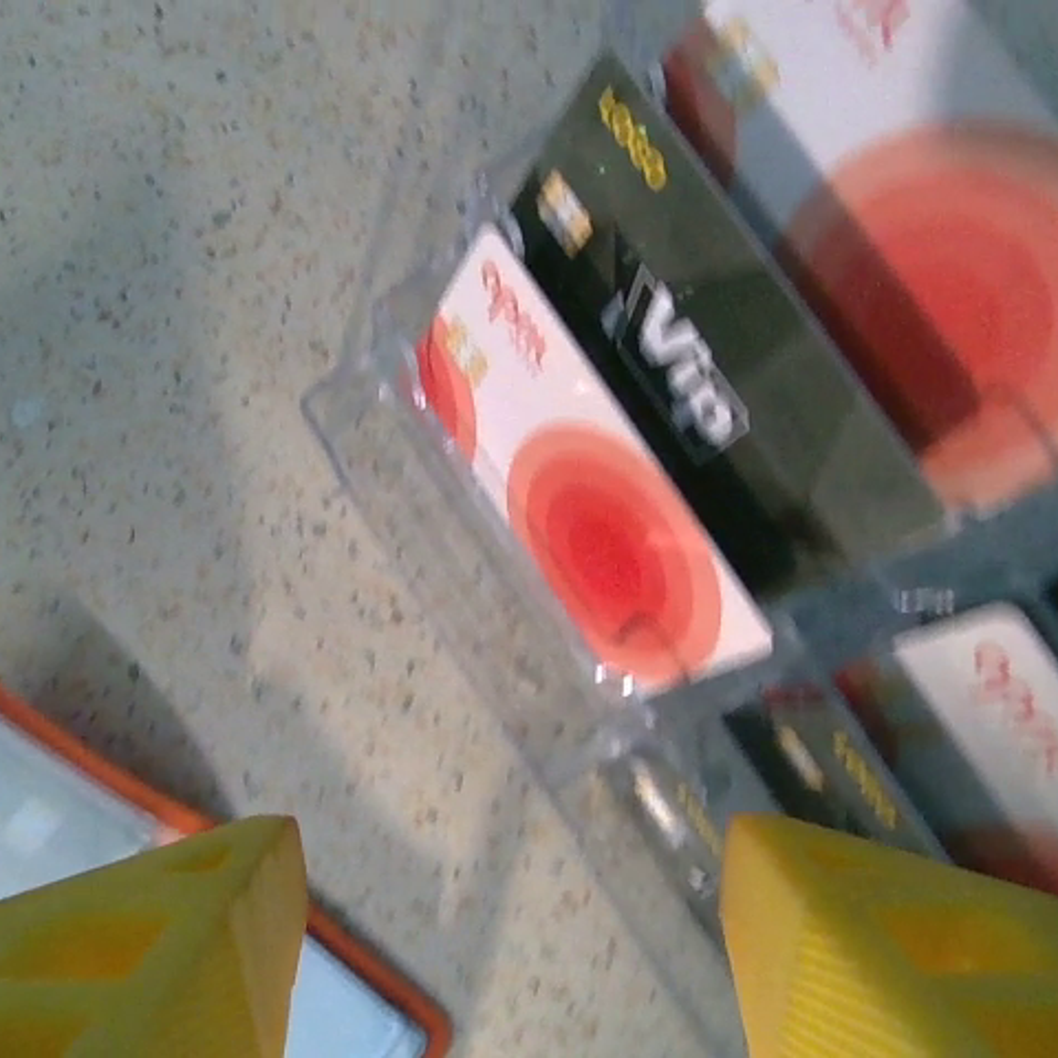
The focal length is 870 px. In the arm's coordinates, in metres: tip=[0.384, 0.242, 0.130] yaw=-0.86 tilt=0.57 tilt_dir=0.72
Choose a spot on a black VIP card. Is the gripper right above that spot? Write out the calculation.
Black VIP card: pixel (792, 468)
Spot straight below the gripper: (515, 736)
Offset right in the image ≈ 0.043 m
Offset up in the image ≈ 0.049 m
Image right, in the arm's axes = (cos(yaw), sin(yaw)) = (cos(-0.86), sin(-0.86)) = (0.652, -0.758)
Image up, in the arm's axes = (-sin(yaw), cos(yaw)) = (0.758, 0.652)
Move = offset right * image right + offset up * image up = 0.043 * (0.652, -0.758) + 0.049 * (0.758, 0.652) = (0.065, -0.001) m
Goal = tip + move = (0.384, 0.242) + (0.065, -0.001) = (0.449, 0.241) m
Distance to move = sqrt(0.065^2 + (-0.001)^2) = 0.065 m
Lined up (within 0.02 m)? 0.065 >= 0.02, so no
